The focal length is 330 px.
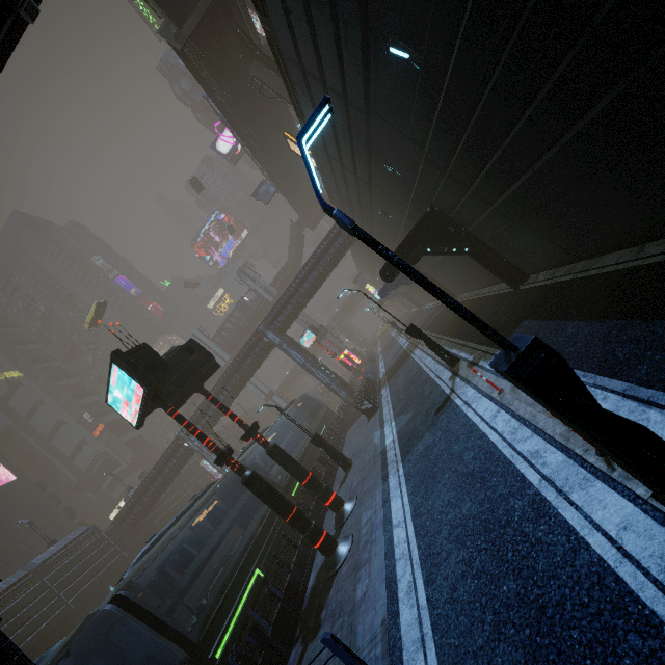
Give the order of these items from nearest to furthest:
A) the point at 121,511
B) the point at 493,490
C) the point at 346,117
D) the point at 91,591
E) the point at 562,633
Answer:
the point at 562,633
the point at 493,490
the point at 346,117
the point at 91,591
the point at 121,511

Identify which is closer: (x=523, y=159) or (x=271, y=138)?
(x=523, y=159)

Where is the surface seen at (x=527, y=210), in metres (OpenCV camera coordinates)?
(5.68, -3.56, 9.70)

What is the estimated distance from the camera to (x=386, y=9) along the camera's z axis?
7.18 m

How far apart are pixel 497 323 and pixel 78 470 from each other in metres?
80.9

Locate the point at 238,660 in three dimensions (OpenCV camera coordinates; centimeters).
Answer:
(-248, 864, 877)

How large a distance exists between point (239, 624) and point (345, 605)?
4321 mm

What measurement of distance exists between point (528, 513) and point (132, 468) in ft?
265

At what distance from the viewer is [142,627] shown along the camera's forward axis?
8.70m

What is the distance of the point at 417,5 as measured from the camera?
6.58 meters

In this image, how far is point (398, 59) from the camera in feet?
26.2

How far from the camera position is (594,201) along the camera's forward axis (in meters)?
7.87

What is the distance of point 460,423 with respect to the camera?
9.62m

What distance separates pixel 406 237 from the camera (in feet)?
45.4

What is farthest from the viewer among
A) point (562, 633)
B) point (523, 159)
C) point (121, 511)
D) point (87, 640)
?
point (121, 511)

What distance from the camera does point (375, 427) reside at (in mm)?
18672

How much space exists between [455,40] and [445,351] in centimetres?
992

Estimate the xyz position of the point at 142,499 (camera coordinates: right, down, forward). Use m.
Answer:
(-19.84, 17.44, 34.78)

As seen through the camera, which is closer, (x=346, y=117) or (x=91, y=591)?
(x=346, y=117)

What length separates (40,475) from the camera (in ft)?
216

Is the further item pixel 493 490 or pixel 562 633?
pixel 493 490

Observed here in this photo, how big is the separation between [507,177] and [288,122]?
31.8 metres

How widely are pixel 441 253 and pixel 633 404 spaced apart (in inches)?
392
